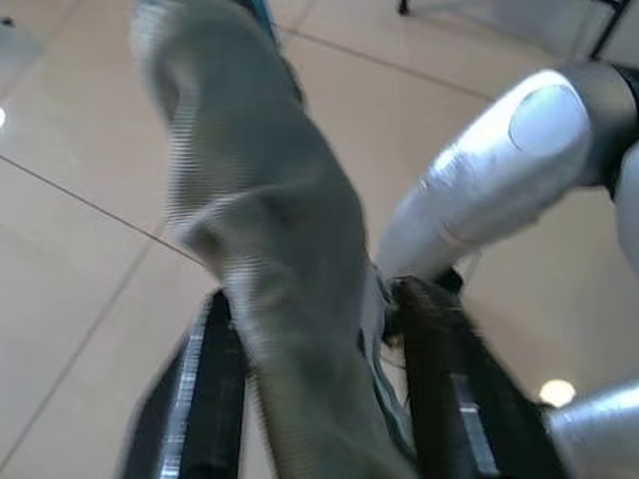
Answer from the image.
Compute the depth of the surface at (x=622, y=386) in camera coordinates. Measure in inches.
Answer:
I'd estimate 16.2 in.
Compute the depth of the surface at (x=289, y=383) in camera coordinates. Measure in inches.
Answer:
I'd estimate 3.2 in.
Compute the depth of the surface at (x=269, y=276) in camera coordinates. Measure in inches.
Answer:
I'd estimate 3.5 in.
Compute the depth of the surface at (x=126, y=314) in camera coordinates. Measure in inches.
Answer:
I'd estimate 40.7 in.
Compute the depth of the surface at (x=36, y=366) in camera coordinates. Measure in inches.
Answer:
I'd estimate 39.4 in.
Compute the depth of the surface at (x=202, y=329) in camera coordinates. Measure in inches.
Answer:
I'd estimate 3.3 in.
